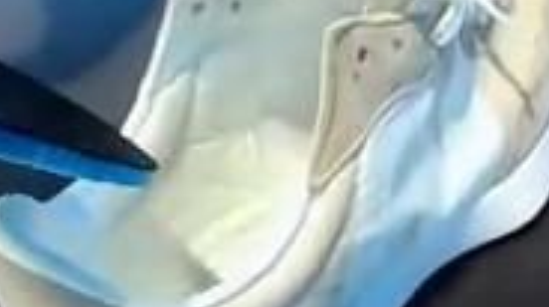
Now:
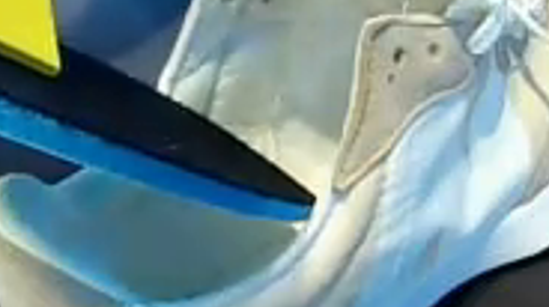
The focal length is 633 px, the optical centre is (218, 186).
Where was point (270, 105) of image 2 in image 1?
[247, 109]
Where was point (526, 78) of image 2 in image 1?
[493, 63]
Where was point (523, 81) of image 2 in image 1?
[490, 66]
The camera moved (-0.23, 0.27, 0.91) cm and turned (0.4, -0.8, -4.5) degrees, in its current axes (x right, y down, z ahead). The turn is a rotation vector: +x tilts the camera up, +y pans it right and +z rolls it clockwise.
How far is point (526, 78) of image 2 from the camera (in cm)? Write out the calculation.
Same point in image 1: (493, 63)
Lens distortion: too large to triangulate
Depth ≈ 20.2 cm
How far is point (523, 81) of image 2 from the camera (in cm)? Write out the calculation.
Same point in image 1: (490, 66)
Lens distortion: too large to triangulate
Depth ≈ 20.1 cm
